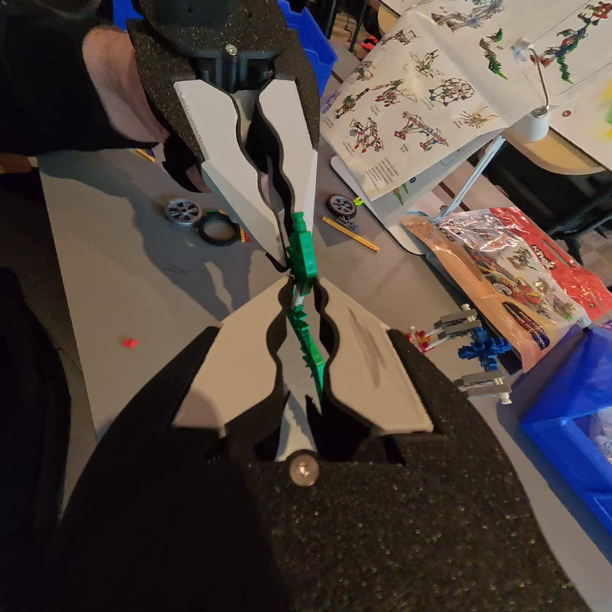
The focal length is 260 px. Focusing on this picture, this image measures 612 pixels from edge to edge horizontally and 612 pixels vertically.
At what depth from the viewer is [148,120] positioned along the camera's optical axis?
165 millimetres

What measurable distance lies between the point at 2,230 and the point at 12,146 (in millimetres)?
83

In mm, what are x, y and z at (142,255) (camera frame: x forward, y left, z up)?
(248, 157, 48)

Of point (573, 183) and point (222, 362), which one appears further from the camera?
point (573, 183)

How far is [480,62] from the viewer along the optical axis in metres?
0.25

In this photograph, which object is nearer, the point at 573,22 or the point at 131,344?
the point at 131,344

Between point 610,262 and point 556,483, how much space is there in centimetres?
325.1

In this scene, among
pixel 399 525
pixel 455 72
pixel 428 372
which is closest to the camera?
pixel 399 525

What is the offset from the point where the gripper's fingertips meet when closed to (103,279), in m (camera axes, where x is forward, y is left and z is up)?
(0.074, 0.179, 0.009)

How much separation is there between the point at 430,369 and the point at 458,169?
0.65 m

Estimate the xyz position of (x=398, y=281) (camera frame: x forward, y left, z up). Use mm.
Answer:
(330, -119, 32)

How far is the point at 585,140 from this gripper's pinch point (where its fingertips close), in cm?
29.7

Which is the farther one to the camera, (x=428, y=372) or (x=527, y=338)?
(x=527, y=338)

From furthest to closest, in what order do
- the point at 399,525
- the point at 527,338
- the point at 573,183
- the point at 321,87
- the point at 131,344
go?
the point at 573,183 → the point at 321,87 → the point at 527,338 → the point at 131,344 → the point at 399,525

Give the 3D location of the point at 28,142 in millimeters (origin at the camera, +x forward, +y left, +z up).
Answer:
(219, 237, 139)

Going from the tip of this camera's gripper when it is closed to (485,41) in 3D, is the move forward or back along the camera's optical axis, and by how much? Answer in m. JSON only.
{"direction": "forward", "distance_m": 0.110}

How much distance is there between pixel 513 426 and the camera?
0.878 ft

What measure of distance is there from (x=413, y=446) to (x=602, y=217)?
1.60 metres

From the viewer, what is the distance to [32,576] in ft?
0.65

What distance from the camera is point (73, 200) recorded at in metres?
0.26

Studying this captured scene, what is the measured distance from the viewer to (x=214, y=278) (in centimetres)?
25.8

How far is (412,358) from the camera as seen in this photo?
83 millimetres

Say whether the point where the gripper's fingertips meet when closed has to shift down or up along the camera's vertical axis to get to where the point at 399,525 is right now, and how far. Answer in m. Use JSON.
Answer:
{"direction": "down", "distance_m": 0.053}

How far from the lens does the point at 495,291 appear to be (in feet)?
1.15

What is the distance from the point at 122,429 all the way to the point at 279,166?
0.429 feet

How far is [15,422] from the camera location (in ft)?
0.64

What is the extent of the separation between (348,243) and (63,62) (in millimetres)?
288
